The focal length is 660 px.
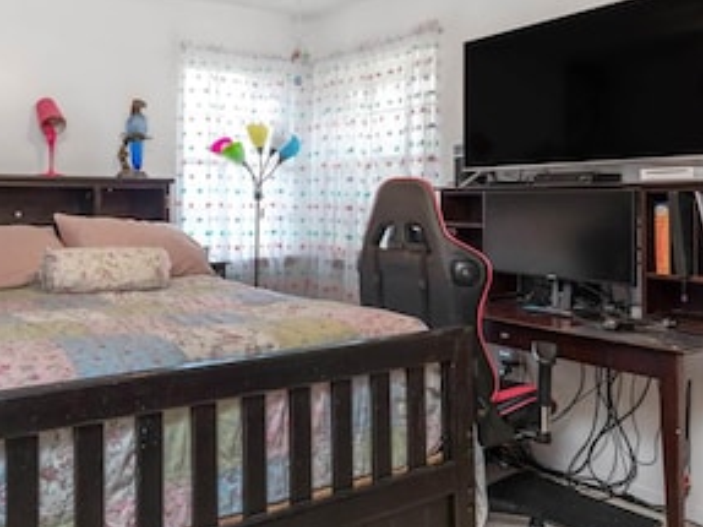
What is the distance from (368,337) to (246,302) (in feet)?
2.09

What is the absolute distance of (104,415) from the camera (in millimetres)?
1335

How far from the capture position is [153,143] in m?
3.86

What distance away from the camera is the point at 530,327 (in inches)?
109

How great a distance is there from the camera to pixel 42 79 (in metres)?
3.34

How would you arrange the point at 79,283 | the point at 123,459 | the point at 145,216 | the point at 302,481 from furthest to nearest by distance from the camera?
the point at 145,216, the point at 79,283, the point at 302,481, the point at 123,459

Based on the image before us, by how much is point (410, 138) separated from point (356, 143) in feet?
1.36

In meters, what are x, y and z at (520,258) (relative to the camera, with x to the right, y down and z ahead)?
(0.69, -0.04, 3.18)

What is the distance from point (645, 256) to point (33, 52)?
3.06 meters

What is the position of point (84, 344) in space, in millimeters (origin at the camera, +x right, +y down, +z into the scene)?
(-651, 200, 1514)

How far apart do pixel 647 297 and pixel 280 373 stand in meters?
1.81

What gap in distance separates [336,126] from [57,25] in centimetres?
184

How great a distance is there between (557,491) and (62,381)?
251cm

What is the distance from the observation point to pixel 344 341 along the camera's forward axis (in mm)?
1879

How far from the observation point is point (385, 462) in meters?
1.89

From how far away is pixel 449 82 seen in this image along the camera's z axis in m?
3.76

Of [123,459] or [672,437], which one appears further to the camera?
[672,437]

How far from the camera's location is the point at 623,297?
3.10 metres

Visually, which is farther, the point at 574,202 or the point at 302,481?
the point at 574,202

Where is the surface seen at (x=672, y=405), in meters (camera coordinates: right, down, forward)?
(0.95, 0.43, 2.45)

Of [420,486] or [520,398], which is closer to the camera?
[420,486]

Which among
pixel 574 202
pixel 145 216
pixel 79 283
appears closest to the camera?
pixel 79 283

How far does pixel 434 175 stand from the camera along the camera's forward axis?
3806mm
